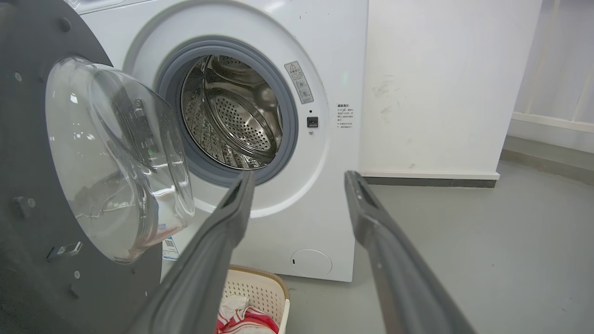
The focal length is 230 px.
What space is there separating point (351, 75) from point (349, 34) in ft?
0.217

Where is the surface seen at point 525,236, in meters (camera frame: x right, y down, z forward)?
(0.797, 0.252, 0.760)

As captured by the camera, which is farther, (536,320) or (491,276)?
(491,276)

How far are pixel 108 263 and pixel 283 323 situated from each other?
321mm

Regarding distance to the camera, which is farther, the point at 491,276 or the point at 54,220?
the point at 491,276

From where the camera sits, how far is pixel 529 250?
2.312 feet

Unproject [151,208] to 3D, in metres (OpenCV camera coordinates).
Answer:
(-0.176, 0.055, 0.281)

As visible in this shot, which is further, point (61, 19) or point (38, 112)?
point (61, 19)

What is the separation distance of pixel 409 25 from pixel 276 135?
640 millimetres

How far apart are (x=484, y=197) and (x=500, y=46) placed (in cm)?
60.3

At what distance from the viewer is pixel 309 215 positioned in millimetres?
557

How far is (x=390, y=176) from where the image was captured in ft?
3.597

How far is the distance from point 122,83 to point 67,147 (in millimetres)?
121

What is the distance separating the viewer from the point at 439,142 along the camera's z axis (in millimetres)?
998

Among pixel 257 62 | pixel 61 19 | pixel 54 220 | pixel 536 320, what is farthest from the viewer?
pixel 536 320

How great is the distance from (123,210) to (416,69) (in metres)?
1.025

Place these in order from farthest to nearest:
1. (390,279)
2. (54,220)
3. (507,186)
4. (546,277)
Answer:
(507,186), (546,277), (54,220), (390,279)

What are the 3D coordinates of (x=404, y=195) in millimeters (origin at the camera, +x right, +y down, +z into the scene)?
(503, 141, 1045)

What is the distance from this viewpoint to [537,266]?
650mm

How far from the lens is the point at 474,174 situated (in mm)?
1025

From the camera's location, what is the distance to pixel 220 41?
436 mm

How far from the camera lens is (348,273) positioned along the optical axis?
24.66 inches

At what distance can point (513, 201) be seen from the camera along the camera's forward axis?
0.932 metres
